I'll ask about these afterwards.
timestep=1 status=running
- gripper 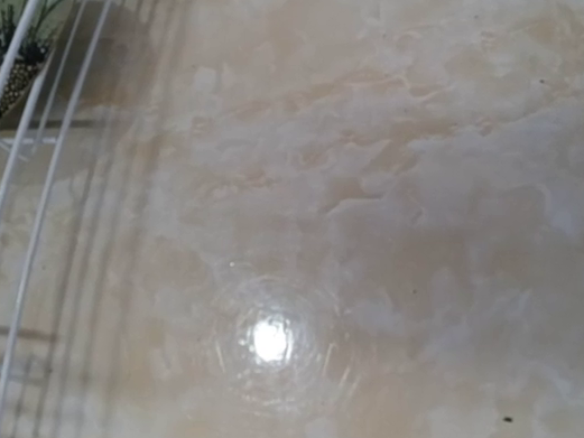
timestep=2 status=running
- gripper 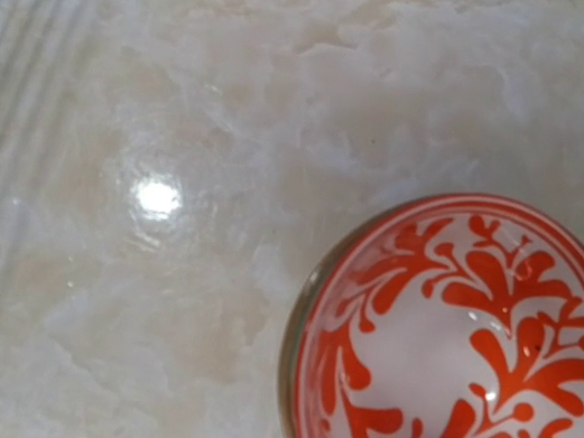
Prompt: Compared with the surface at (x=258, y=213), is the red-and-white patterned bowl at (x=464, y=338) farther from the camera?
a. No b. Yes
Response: a

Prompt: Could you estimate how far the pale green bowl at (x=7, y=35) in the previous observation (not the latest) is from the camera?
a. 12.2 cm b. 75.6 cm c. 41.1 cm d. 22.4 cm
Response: d

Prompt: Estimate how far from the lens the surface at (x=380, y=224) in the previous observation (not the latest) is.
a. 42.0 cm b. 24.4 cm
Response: b

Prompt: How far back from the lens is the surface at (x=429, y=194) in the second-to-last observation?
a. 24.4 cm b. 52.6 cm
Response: a

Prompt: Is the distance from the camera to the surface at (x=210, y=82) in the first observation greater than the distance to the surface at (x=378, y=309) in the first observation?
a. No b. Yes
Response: b

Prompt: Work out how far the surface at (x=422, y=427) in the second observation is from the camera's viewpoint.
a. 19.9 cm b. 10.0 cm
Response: a

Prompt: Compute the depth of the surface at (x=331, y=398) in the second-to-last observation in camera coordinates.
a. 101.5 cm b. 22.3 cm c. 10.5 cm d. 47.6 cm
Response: b

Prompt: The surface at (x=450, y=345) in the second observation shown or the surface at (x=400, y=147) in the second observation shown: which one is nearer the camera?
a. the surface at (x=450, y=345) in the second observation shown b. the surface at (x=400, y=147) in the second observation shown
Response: a

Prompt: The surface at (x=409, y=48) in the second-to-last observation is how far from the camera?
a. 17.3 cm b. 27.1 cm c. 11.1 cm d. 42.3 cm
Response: b

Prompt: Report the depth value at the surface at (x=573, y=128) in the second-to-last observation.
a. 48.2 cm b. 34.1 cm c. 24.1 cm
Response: c

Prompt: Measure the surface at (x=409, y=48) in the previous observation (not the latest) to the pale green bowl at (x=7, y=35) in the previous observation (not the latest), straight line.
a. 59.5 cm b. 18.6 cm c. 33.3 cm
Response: b

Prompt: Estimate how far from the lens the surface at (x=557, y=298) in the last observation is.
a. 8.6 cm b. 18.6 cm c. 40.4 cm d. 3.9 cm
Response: b

